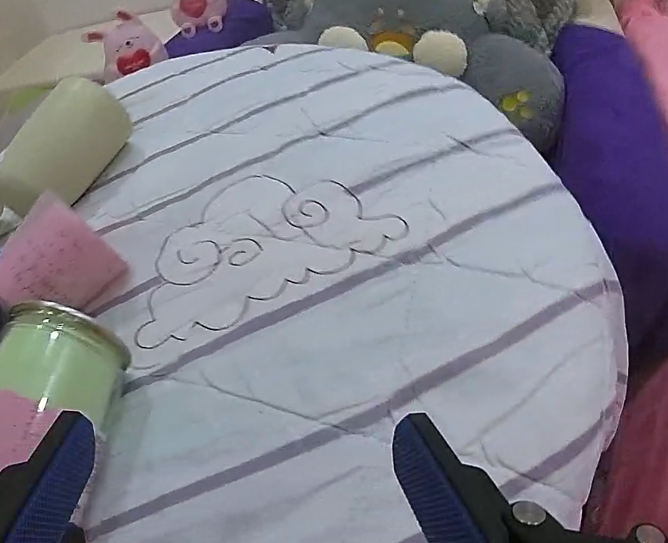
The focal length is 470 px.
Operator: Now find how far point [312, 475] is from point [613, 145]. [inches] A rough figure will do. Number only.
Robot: 21
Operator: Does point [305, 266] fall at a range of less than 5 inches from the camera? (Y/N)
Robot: N
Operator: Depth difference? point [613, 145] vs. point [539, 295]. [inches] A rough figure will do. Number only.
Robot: 11
